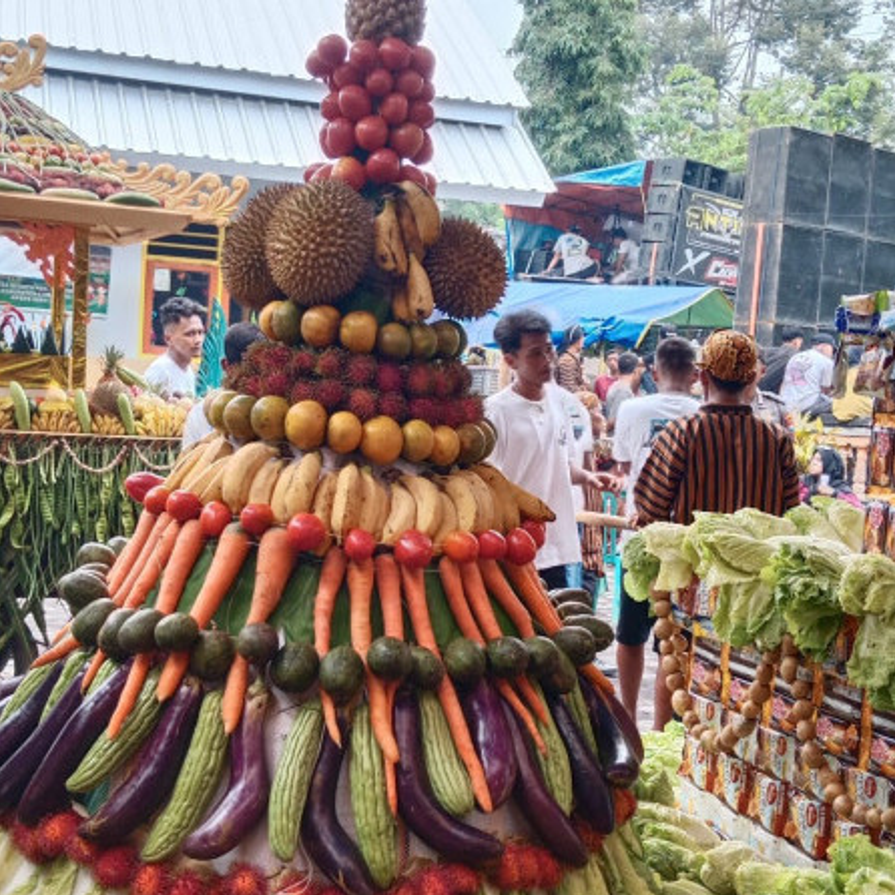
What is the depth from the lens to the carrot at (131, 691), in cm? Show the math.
Opposite edges: (145, 654), (112, 738)
Actual span parallel to the image plane ≈ 17.0 cm
Span in the image = √((145 - 112)² + (738 - 654)²) = 90 px
Focal length ≈ 1370 px
Distance = focal length × actual span / span in the image = 1370 × 17.0 / 90 = 258.8 cm
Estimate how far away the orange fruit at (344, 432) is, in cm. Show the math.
Opposite edges: (343, 410), (343, 455)
Actual span parallel to the image plane ≈ 8.6 cm
Span in the image = 455 - 410 = 45 px
Distance = focal length × actual span / span in the image = 1370 × 8.6 / 45 = 261.8 cm
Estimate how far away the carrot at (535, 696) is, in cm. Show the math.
Opposite edges: (519, 677), (549, 723)
Actual span parallel to the image plane ≈ 10.8 cm
Span in the image = √((549 - 519)² + (723 - 677)²) = 55 px
Distance = focal length × actual span / span in the image = 1370 × 10.8 / 55 = 269.0 cm
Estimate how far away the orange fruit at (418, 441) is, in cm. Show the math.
Opposite edges: (418, 419), (418, 462)
Actual span parallel to the image plane ≈ 8.7 cm
Span in the image = 462 - 419 = 43 px
Distance = focal length × actual span / span in the image = 1370 × 8.7 / 43 = 277.2 cm
